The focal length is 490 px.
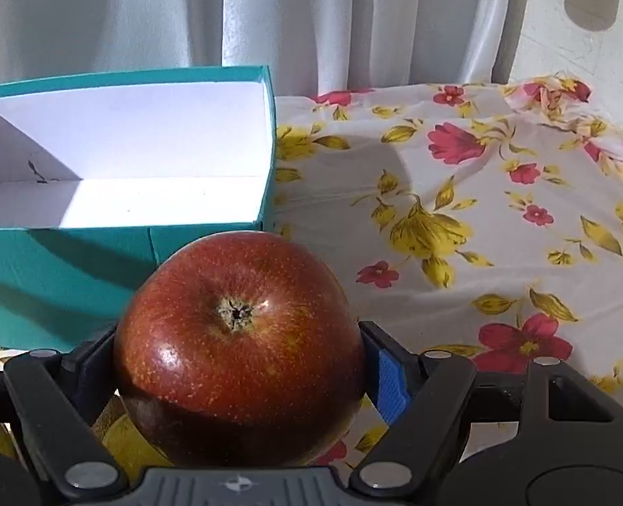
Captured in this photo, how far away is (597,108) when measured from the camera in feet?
1.660

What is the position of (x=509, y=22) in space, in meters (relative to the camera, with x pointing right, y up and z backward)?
(0.276, 0.297, -0.580)

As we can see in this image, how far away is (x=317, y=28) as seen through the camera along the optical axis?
20.57 inches

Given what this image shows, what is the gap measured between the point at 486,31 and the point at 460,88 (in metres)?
0.092

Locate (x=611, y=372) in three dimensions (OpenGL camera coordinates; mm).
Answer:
(213, -86, -297)

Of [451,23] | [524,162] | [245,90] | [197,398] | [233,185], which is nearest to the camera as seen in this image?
[197,398]

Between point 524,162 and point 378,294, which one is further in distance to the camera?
point 524,162

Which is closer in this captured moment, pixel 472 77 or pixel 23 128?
pixel 23 128

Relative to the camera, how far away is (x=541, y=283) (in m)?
0.360

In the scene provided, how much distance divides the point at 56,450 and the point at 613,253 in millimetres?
449

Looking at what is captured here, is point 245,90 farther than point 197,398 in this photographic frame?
Yes

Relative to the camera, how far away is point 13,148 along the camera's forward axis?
1.335 ft

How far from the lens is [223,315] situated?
0.346 ft

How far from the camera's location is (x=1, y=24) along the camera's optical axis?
1.297ft

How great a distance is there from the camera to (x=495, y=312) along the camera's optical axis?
33.9 centimetres

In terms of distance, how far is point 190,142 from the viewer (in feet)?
1.372

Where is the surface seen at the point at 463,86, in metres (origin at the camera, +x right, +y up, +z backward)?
(0.199, 0.206, -0.592)

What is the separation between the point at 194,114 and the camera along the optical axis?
0.401 metres

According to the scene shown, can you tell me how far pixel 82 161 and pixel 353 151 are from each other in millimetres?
262

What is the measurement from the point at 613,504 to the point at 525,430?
22mm

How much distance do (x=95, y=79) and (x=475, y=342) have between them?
35.8 cm

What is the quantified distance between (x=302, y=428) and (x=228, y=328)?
0.027 metres

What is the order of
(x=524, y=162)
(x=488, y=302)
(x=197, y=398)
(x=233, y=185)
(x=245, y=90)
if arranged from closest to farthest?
(x=197, y=398)
(x=488, y=302)
(x=245, y=90)
(x=233, y=185)
(x=524, y=162)
